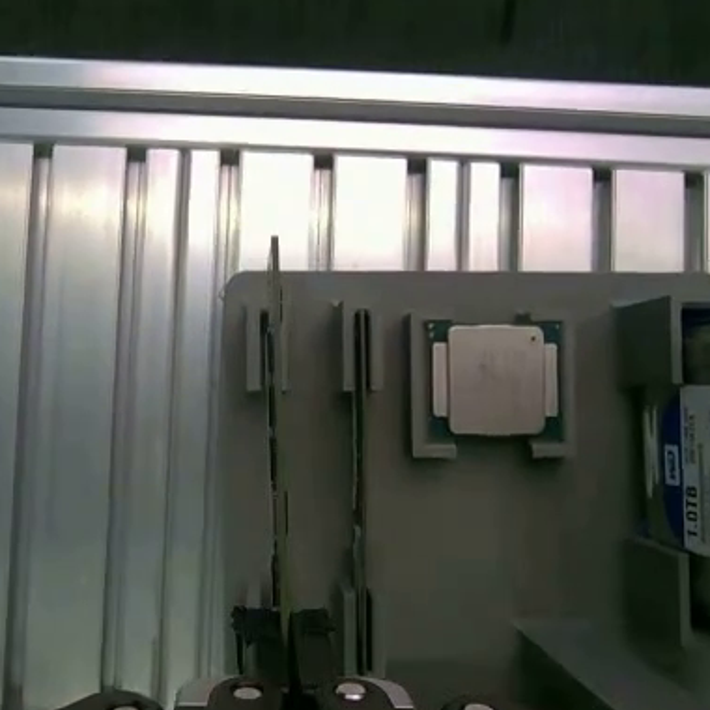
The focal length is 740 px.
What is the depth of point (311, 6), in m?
1.18
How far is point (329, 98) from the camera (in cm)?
31.3
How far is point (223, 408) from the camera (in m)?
0.30
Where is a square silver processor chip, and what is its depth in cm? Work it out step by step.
Position in the image: (499, 391)
Endpoints: (501, 326), (501, 436)
Size in pixels = 436 - 326 = 110 px
Physical size ≈ 4.3 cm
Distance = focal length · physical size / size in pixels = 740 · 4.3 / 110 = 28.9 cm
